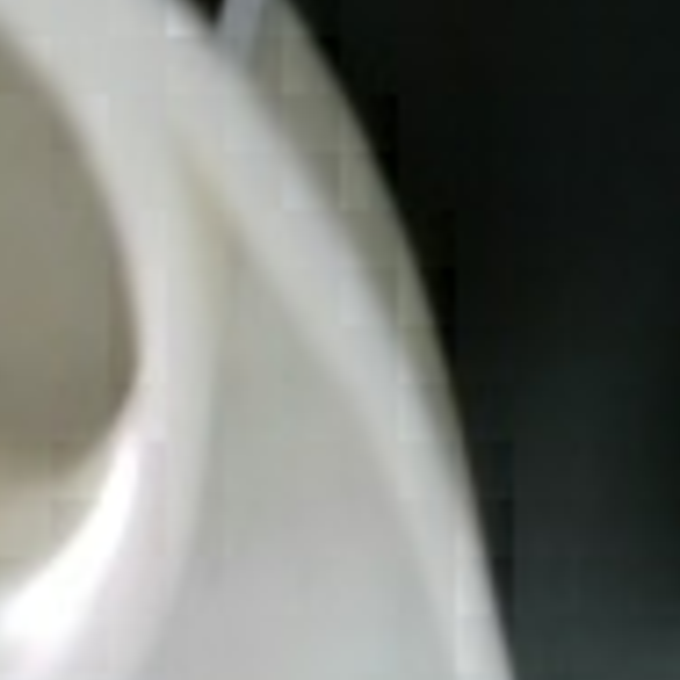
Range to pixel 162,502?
9.4 cm
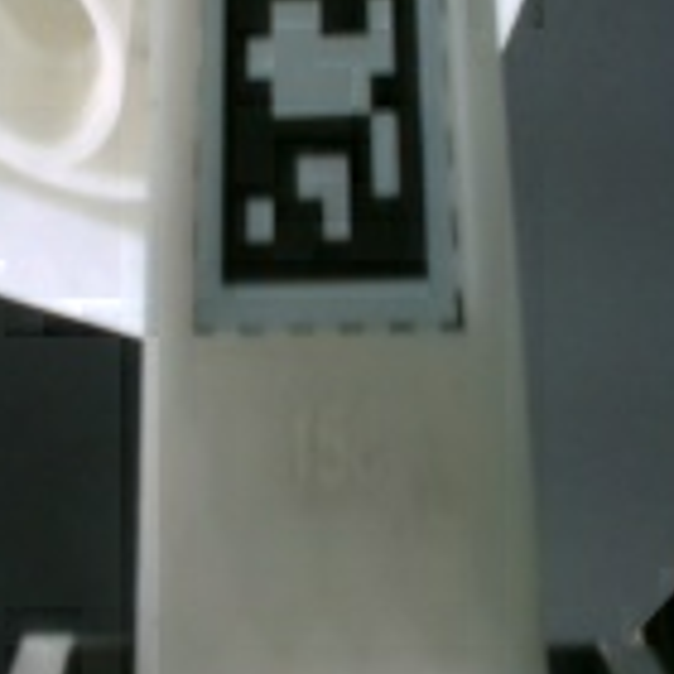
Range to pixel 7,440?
23.8 cm
